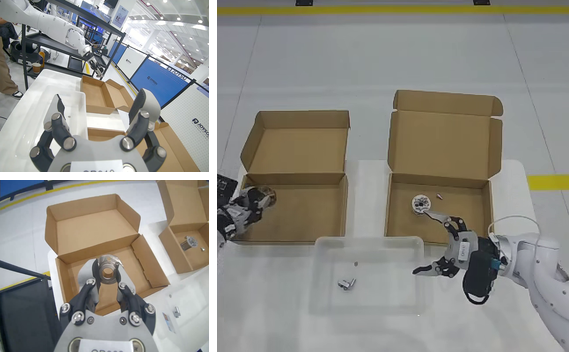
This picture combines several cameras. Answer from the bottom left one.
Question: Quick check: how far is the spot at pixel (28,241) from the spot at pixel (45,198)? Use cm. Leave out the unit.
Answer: 78.7

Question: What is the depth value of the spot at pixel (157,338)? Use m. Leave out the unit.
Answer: 0.253

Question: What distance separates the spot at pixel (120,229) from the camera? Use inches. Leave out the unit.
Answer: 12.1

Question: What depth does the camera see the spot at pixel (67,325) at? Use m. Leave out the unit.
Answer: 0.061

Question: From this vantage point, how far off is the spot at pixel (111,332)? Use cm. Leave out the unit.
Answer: 5.4

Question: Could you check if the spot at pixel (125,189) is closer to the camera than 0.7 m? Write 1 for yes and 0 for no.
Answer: 0

